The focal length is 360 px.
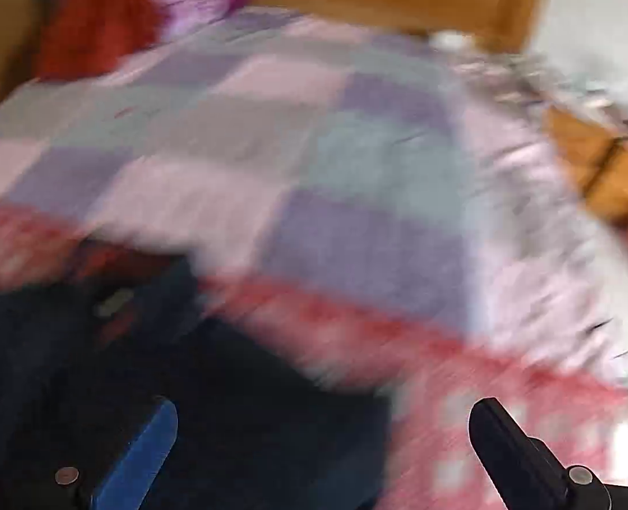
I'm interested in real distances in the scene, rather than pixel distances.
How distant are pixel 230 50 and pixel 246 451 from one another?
116.2cm

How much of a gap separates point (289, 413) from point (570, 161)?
1.61 metres

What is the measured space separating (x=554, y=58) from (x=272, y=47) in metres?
1.23

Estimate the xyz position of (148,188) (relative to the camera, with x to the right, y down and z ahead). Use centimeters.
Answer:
(-28.3, -12.0, 55.9)

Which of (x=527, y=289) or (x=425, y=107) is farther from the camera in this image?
(x=425, y=107)

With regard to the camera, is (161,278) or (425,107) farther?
(425,107)

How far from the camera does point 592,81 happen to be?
1142 millimetres

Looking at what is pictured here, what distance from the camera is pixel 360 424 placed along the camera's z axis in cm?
32.6

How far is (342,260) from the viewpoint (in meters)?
0.48

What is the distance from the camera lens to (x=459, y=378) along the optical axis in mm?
382

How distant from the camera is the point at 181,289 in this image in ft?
1.30

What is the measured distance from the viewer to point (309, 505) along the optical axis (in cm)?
25.7

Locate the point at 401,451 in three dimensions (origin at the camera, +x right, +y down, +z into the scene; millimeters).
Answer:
(91, 203, 321)

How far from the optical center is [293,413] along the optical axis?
321 mm

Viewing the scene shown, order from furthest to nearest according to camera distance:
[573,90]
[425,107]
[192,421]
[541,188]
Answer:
1. [573,90]
2. [425,107]
3. [541,188]
4. [192,421]

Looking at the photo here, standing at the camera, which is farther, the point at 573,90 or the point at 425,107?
the point at 573,90

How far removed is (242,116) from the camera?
28.58 inches

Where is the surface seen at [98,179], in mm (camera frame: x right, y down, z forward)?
(-404, -152, 573)

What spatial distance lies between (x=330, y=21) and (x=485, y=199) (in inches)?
48.49

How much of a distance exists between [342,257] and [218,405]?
259 millimetres

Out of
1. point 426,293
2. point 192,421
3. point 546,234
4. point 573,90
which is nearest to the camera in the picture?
point 192,421

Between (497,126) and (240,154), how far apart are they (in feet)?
2.29

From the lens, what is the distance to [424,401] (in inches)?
14.21
